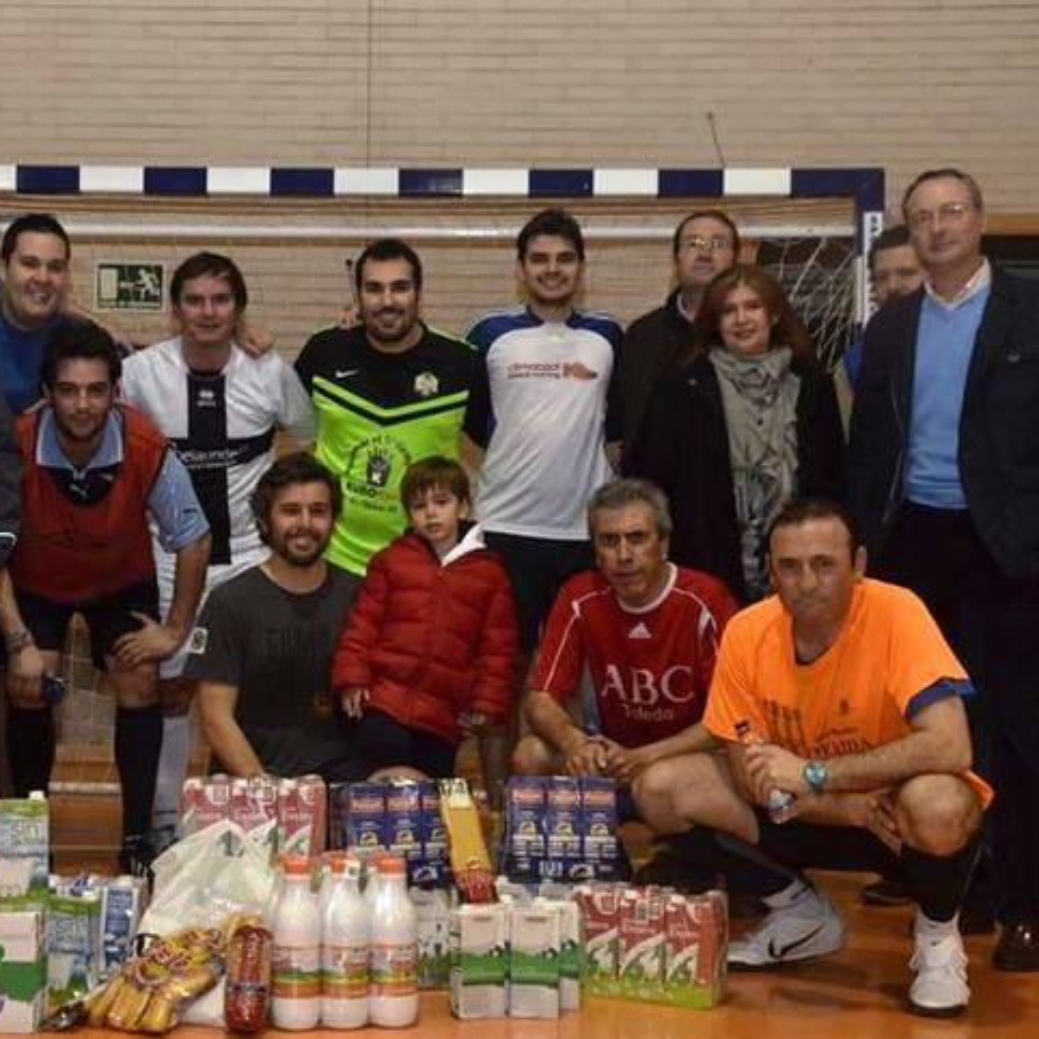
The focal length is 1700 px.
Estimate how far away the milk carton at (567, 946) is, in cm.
450.4
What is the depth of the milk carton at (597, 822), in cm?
498.8
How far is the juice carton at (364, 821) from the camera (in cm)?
493.8
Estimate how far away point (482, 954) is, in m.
4.39
